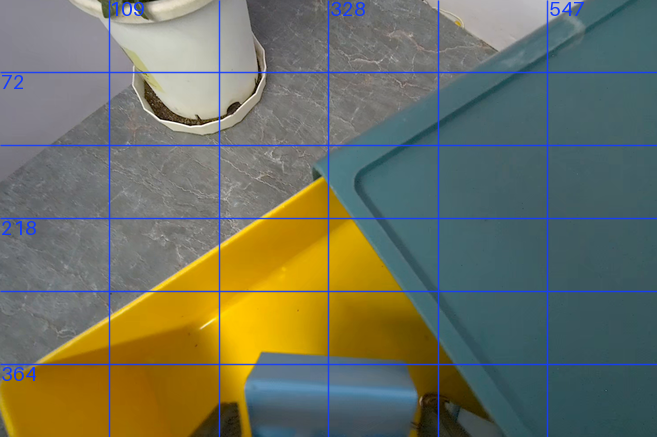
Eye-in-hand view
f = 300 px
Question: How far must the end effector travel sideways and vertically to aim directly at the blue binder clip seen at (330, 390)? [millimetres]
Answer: 1 mm to the right and 15 mm up to line up with the blue binder clip seen at (330, 390).

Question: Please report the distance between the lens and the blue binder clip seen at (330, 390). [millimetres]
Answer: 88 mm.

